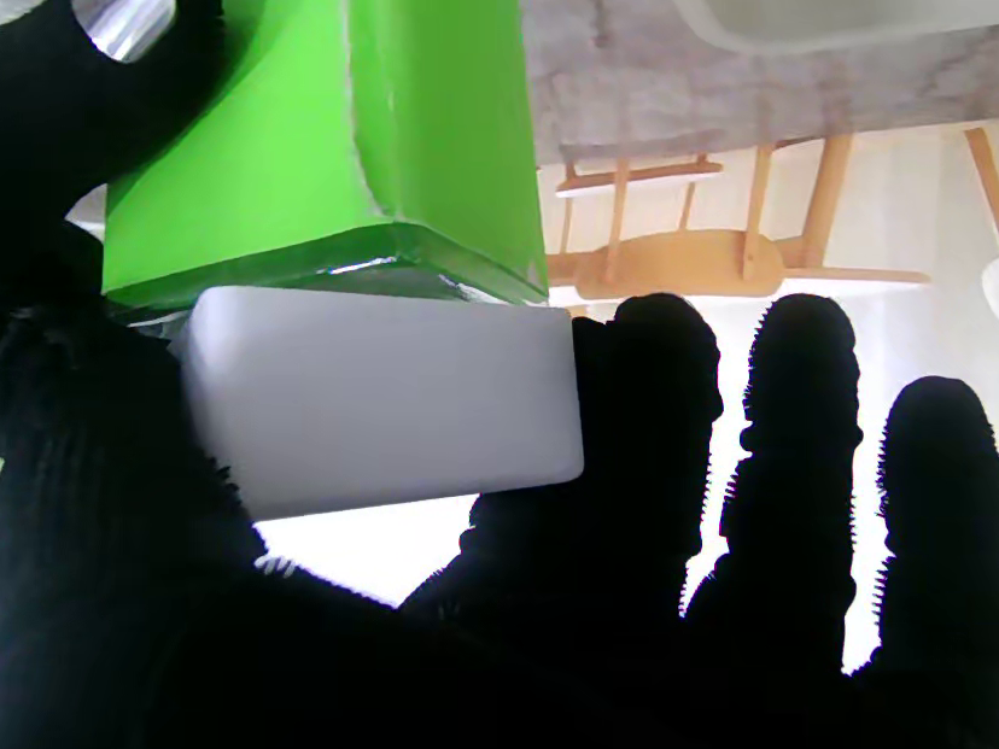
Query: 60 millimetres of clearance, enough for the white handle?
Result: yes
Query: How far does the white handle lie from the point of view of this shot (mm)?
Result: 82 millimetres
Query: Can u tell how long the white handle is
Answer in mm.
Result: 49 millimetres
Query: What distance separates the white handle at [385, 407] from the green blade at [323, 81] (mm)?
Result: 50 millimetres
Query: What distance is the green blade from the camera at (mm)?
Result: 96 millimetres
